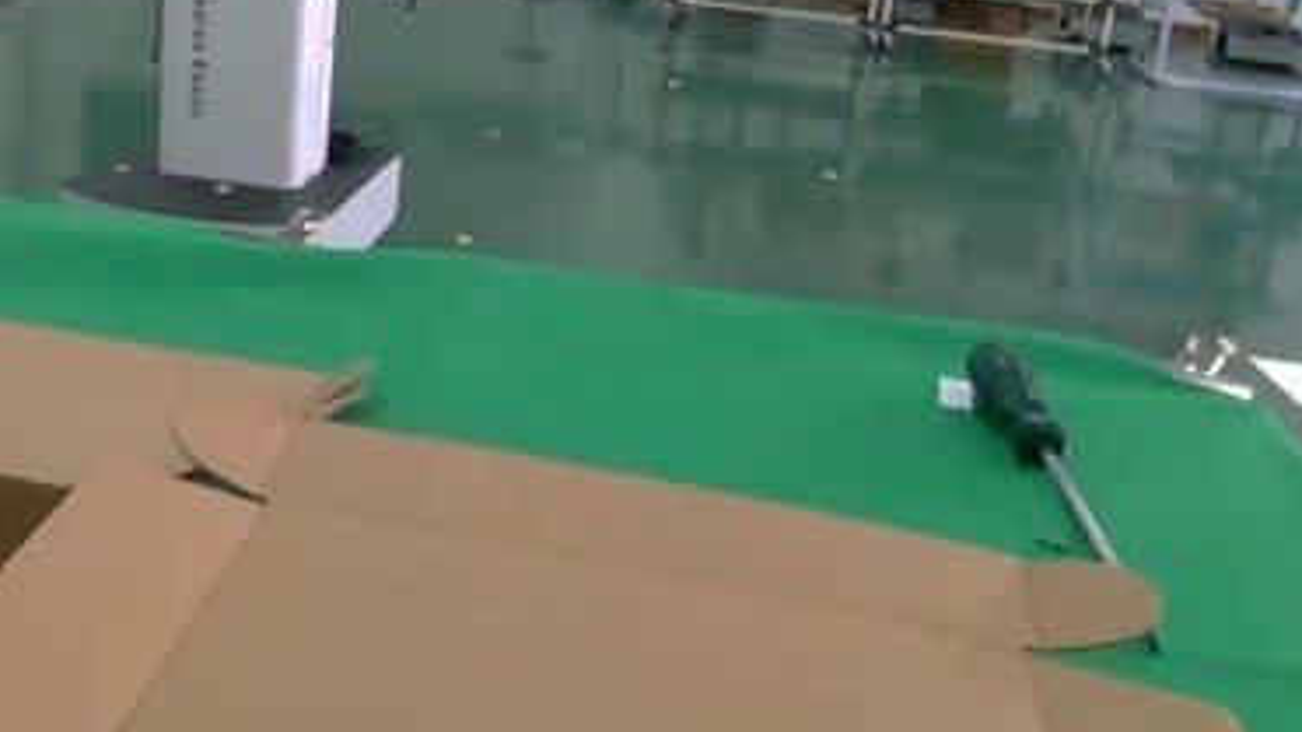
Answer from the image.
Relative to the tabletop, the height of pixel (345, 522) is 55mm.
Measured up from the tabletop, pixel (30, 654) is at 61mm.
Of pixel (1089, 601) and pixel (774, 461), pixel (1089, 601) is higher.
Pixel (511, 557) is 54mm above the tabletop.
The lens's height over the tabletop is 271mm.
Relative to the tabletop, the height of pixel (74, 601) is 62mm.
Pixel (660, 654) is 51mm above the tabletop.
